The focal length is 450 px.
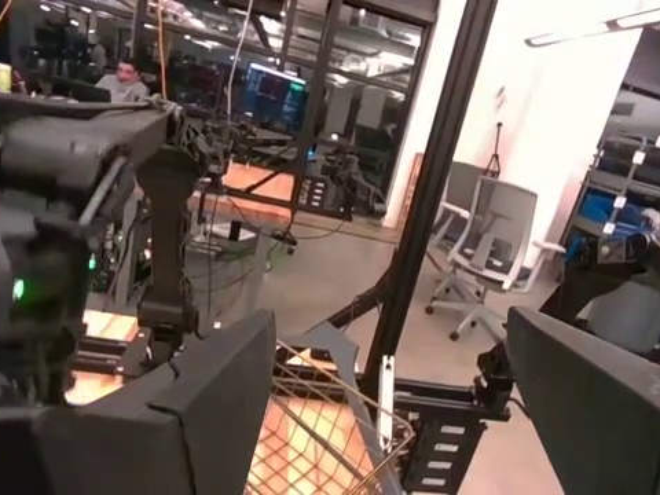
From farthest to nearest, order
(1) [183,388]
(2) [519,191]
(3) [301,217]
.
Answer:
1. (2) [519,191]
2. (3) [301,217]
3. (1) [183,388]

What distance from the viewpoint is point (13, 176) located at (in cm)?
27.3

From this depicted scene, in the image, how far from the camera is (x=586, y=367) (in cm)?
7.4

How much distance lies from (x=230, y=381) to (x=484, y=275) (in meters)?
3.337

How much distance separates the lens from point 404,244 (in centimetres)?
71.9

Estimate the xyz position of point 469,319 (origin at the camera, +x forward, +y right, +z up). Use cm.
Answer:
(336.3, 107.7, -55.6)

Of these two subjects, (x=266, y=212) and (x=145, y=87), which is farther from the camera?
(x=145, y=87)

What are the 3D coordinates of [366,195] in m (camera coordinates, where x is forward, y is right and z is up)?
(2.035, 0.169, 0.235)

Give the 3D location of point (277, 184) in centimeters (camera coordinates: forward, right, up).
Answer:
(246.0, -28.4, 34.1)

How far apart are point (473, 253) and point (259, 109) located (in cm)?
198.2

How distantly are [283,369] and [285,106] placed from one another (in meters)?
2.997

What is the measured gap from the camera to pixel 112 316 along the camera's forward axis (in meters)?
0.905

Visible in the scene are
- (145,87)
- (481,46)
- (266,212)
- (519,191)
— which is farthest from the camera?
(145,87)

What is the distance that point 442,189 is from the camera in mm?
695

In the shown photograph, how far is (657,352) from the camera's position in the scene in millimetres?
3163

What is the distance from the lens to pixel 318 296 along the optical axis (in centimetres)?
328.1

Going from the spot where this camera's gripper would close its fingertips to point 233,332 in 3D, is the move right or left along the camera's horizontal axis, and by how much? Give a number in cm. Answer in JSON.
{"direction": "left", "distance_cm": 3.6}

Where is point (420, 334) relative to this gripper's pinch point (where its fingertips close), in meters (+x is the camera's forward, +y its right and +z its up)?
(3.045, 0.632, -0.606)

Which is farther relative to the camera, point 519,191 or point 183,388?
point 519,191

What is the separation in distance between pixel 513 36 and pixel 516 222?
2.605 metres

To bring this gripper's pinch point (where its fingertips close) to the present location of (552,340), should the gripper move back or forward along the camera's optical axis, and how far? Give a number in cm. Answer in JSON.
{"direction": "back", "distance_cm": 2.4}

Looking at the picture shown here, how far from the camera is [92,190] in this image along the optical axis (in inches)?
11.16

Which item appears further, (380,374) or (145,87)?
(145,87)

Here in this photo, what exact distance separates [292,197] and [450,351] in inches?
61.43

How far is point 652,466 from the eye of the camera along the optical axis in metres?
0.060

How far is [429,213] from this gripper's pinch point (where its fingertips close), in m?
0.614
